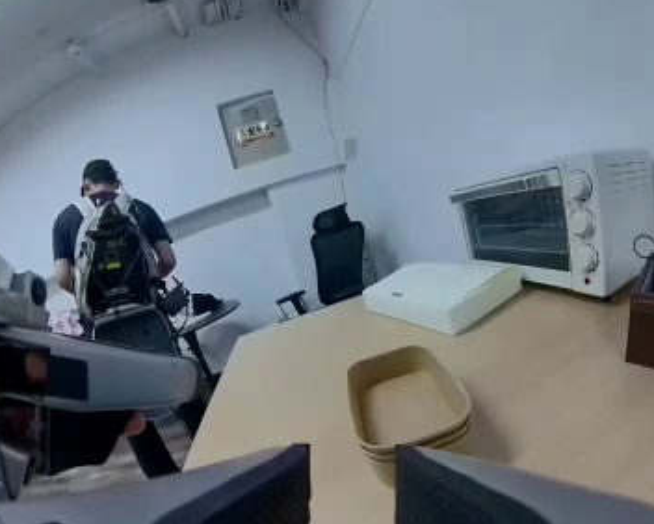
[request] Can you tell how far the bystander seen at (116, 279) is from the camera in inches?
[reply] 9.3
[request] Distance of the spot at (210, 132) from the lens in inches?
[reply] 87.3
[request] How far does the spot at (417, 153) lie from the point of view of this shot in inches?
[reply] 53.6
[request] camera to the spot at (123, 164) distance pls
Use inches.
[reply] 82.6
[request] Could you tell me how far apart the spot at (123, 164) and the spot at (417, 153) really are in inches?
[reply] 89.8
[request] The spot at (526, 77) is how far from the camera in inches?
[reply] 24.8
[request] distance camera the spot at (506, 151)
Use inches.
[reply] 31.7
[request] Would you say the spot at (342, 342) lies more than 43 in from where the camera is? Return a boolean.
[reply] false
